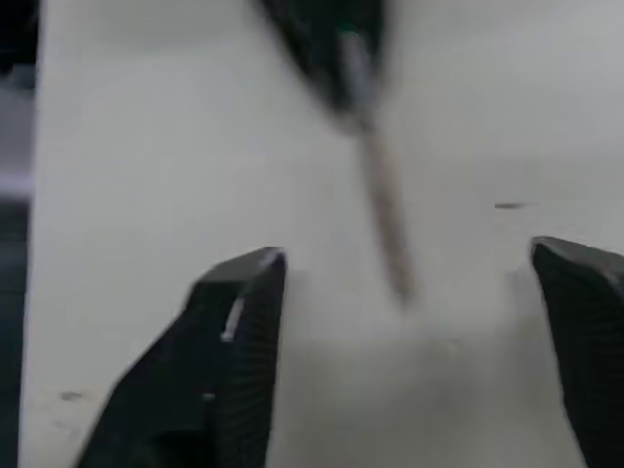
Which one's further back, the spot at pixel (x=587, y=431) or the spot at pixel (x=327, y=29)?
the spot at pixel (x=327, y=29)
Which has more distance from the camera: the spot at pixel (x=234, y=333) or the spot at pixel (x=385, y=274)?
the spot at pixel (x=385, y=274)
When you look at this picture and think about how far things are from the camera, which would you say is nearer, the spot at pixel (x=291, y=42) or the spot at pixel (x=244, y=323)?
the spot at pixel (x=244, y=323)
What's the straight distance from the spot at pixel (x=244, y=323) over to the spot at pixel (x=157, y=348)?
1.1cm
